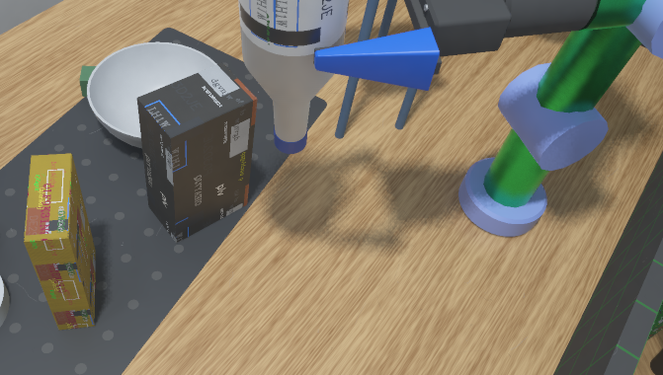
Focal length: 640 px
What's the as-the-crow-flies distance from the box at [198, 149] to pixel [148, 43]? 27.0 cm.
what is distance of the bottle at [291, 25] to the camera 41.2 cm.
From the camera, how far is the box at [198, 149]? 62.1 cm.
How far is pixel [148, 43] from me, looking through this camera? 82.1 cm.
